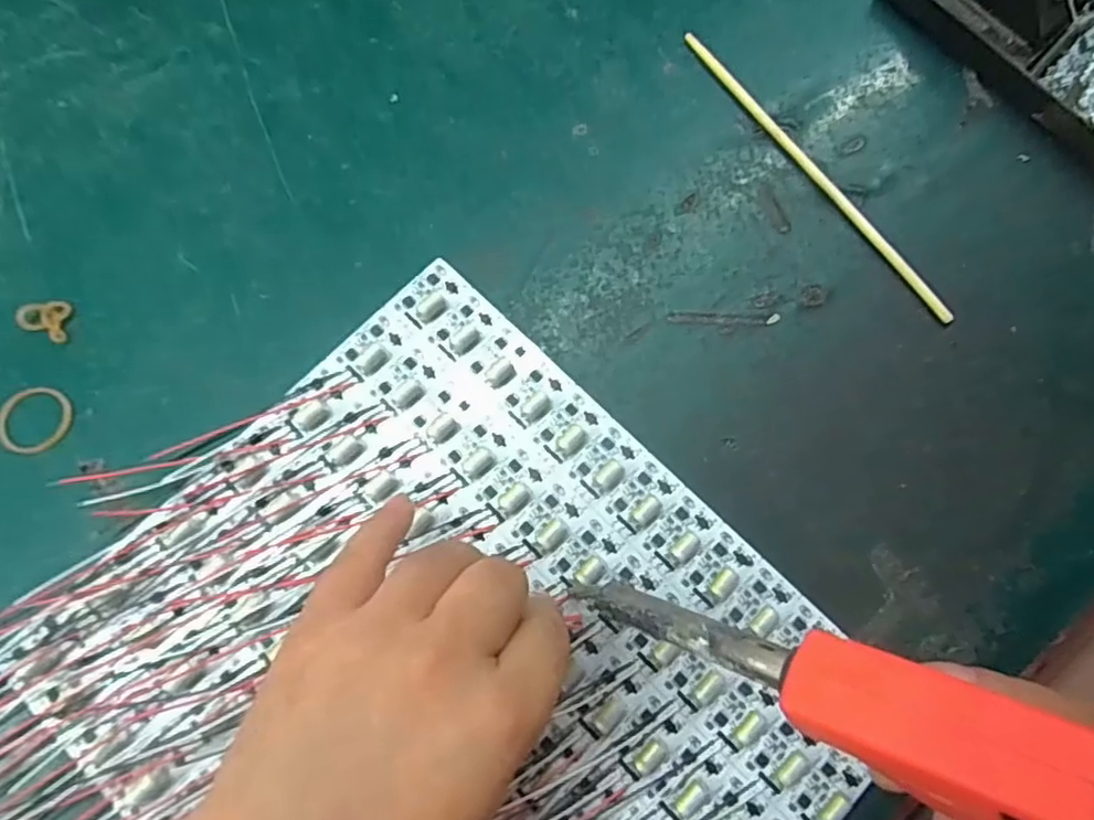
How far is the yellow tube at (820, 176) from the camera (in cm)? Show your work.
Opposite edges: (685, 34), (953, 323)
Actual span ≈ 19.3 cm
Span in pixels = √((953 − 685)² + (323 − 34)²) = 394 px
Focal length ≈ 670 px
Depth = focal length × actual span / span in pixels = 670 × 19.3 / 394 = 32.8 cm
